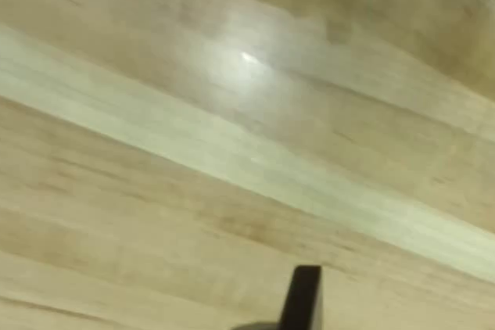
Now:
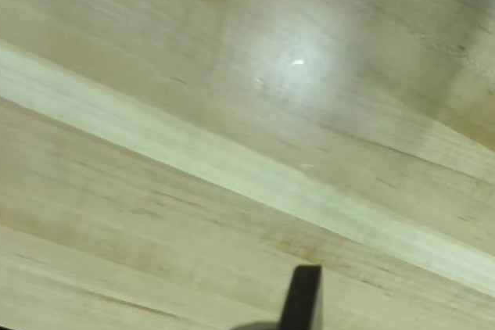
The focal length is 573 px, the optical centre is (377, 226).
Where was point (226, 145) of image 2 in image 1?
[144, 92]
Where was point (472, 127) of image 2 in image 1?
[447, 60]
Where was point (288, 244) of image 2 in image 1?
[231, 221]
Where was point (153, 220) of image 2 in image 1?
[60, 198]
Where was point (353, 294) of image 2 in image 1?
hidden
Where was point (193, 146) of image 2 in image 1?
[101, 95]
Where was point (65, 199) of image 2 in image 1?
out of view
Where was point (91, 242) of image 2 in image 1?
out of view
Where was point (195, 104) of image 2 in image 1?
[98, 36]
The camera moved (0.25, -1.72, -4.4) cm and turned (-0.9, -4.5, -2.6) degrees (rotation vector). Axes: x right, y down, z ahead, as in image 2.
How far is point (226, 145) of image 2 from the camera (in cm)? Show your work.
Match in image 1: (144, 92)
Lens distortion: small
Corrected for the turn = (144, 92) rotated by (0.9, 4.5, 2.6) degrees = (200, 77)
Parallax in y = 77 − 145 = -68 px
Pixels from centre = 77 − 226 = -149 px
Depth = (focal length × move down − pixels from centre × move ahead) ÷ parallax = (573 × (-1.72) − (-149) × (-4.4)) ÷ (-68) = (-985.56 − 655.6) ÷ (-68) = -1641.16 ÷ (-68) = 24.1 cm
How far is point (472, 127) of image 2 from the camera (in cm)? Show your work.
Match in image 1: (447, 60)
Lens distortion: small
Corrected for the turn = (447, 60) rotated by (0.9, 4.5, 2.6) degrees = (501, 52)
Parallax in y = 52 − 127 = -75 px
Pixels from centre = 52 − 226 = -174 px
Depth = (focal length × move down − pixels from centre × move ahead) ÷ parallax = (573 × (-1.72) − (-174) × (-4.4)) ÷ (-75) = (-985.56 − 765.6) ÷ (-75) = -1751.16 ÷ (-75) = 23.3 cm
